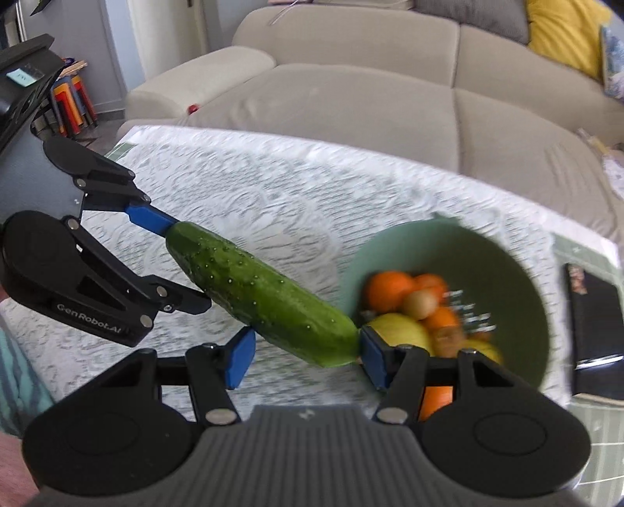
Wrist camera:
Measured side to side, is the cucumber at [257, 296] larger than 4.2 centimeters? No.
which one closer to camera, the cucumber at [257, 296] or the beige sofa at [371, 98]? The cucumber.
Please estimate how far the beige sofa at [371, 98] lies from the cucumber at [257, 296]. 74 centimeters.
